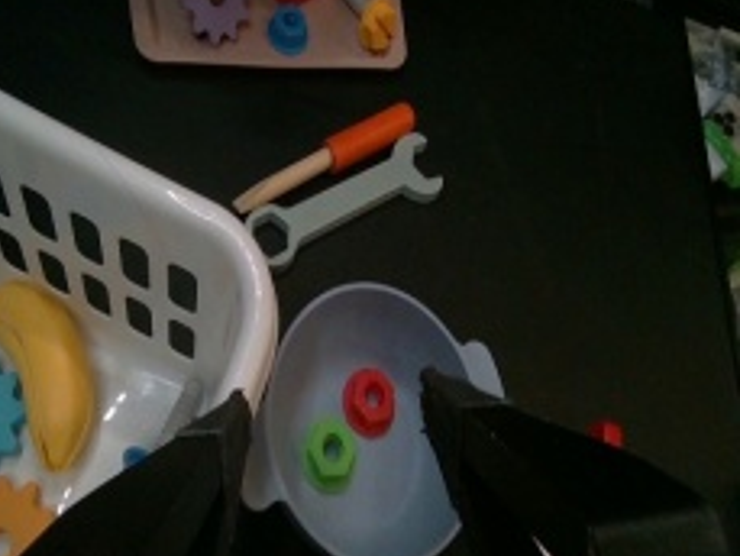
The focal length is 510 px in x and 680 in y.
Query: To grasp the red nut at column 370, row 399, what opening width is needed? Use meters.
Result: 0.030
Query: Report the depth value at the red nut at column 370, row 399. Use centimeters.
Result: 31.6
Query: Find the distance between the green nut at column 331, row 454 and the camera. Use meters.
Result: 0.301
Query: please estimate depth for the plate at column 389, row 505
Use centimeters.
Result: 30.2
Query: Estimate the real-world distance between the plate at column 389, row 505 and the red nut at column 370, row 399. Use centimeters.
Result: 5.0
